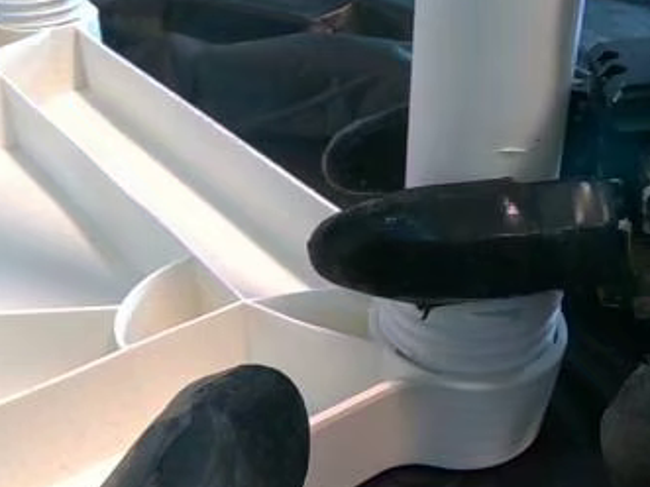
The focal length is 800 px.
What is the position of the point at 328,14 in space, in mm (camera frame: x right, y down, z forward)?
(3, -123, 448)

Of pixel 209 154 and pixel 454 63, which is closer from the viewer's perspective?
pixel 454 63

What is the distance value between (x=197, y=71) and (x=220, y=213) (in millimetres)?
128

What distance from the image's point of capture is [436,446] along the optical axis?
0.631ft

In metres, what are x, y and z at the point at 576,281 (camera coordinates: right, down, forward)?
(0.051, 0.008, 0.156)

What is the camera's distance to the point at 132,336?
7.80 inches

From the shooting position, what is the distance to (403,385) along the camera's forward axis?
0.18 meters

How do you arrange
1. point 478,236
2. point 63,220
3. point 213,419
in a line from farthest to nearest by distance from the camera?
point 63,220 → point 478,236 → point 213,419

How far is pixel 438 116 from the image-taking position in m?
0.17

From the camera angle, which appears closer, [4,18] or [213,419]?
[213,419]

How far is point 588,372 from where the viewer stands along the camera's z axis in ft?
0.70

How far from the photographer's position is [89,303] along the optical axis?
236 mm

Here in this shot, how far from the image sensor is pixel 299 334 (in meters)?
0.20

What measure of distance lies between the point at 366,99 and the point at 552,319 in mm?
179

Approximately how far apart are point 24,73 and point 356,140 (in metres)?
0.20

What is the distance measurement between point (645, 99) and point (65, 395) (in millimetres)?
135

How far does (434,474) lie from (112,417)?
78 millimetres

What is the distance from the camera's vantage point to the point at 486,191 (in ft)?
0.51

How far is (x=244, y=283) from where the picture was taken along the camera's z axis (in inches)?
9.89

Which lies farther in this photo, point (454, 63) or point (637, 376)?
point (454, 63)

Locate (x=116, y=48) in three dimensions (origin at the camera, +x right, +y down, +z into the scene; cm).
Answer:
(-10.9, -10.2, 44.1)

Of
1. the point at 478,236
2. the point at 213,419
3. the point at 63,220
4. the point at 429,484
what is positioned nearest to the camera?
the point at 213,419

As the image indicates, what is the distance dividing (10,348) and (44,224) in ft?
0.29
